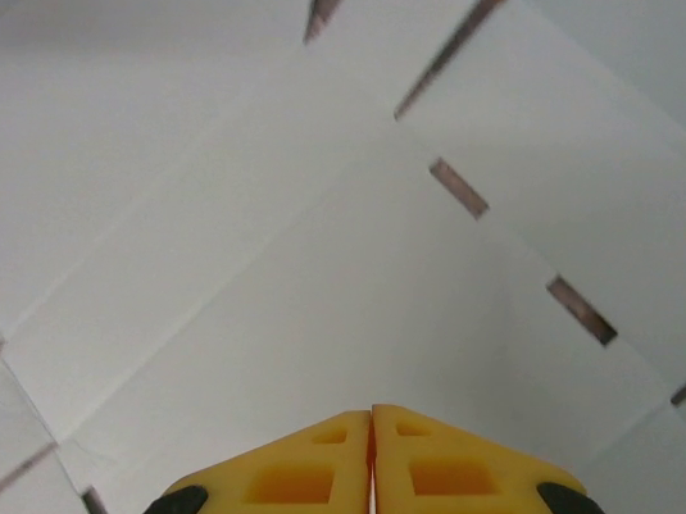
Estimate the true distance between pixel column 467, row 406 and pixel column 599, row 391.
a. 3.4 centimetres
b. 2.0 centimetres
a

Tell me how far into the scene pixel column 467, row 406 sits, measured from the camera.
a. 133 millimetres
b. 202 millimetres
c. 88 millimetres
a

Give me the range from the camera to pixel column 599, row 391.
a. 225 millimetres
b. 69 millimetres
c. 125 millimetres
c

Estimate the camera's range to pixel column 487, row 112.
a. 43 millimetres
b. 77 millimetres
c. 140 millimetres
c

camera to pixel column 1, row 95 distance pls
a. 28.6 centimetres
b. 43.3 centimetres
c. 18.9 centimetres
c

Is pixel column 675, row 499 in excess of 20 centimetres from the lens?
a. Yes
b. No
b

